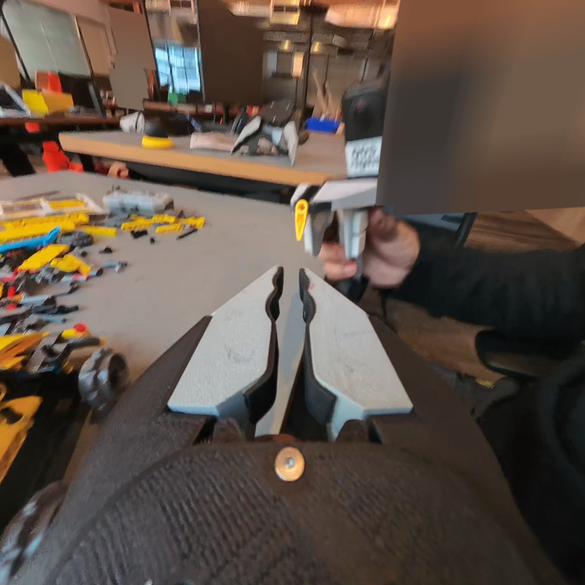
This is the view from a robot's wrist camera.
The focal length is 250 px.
From the camera's point of view, is the surface at (144, 413) more than 30 millimeters away? Yes or no?
=> Yes.
How much distance separates the camera from the surface at (187, 238), in millimetres? Leave out the unit.
=> 390
Order the surface at (374, 352) and the surface at (342, 115) by distance to the camera: which is closest?
=> surface at (374, 352)
Now determine: the surface at (12, 554) or the surface at (279, 150), which is farther from the camera?
=> surface at (279, 150)
What's the camera depth reading for the surface at (92, 165), in millimetres? Leave out the unit.
=> 2043
How far from the surface at (374, 352) is the surface at (144, 413), in millimetres? Leave out the unit.
=> 68
